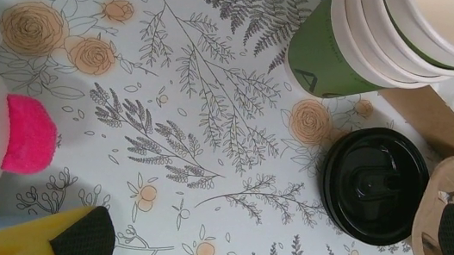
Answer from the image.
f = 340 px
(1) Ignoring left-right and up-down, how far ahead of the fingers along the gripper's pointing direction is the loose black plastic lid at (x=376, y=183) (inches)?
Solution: 5.9 in.
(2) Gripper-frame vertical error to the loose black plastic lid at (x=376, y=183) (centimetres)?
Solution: The gripper should go 11.4 cm down.
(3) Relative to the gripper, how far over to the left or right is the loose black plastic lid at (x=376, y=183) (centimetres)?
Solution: Probably 8.7 cm right.
